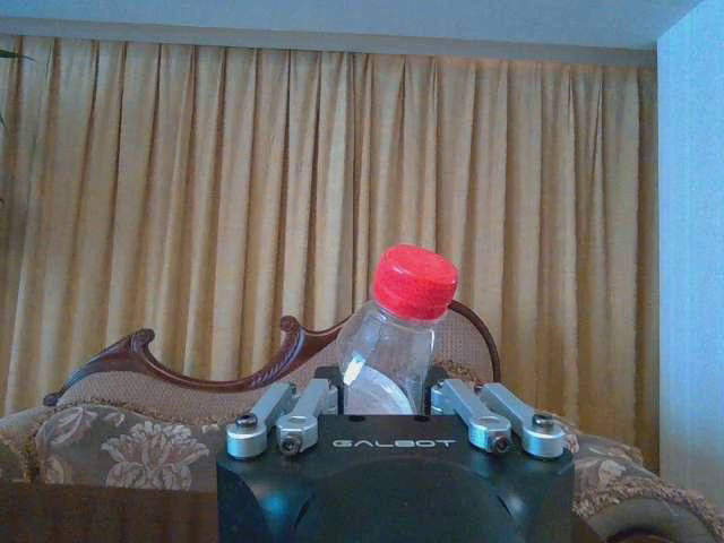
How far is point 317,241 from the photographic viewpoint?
222.0cm

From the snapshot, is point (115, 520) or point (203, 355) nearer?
point (115, 520)

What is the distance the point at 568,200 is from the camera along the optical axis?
2.272 meters

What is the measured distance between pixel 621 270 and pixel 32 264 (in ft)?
9.898

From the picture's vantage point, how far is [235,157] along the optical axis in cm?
226.8

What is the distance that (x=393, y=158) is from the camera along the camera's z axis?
231.1 cm

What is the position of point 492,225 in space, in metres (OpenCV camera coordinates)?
(0.696, -0.251, 2.277)

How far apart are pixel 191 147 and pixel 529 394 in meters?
2.131

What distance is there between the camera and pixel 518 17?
73.52 inches

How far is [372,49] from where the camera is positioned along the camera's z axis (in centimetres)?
227.9

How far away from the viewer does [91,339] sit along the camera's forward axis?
222.4 centimetres

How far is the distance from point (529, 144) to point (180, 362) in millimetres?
2114

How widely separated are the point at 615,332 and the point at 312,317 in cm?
155.4

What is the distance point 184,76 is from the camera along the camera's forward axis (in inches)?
90.53

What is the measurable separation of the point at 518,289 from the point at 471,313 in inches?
27.04

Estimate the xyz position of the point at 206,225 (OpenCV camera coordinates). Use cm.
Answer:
(-76.4, -24.7, 224.1)

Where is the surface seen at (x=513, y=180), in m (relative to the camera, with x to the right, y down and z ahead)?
(0.813, -0.492, 2.308)

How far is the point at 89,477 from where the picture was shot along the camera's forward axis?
50.50 inches

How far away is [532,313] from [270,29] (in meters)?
1.875

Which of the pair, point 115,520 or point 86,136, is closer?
point 115,520
